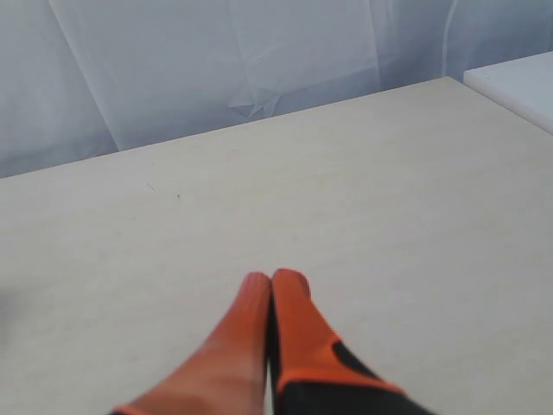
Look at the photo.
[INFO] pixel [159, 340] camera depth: 13.7 inches
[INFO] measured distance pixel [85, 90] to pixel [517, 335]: 26.0 inches
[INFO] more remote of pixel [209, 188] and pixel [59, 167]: Pixel [59, 167]
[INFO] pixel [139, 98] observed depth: 27.7 inches
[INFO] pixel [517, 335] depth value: 11.7 inches
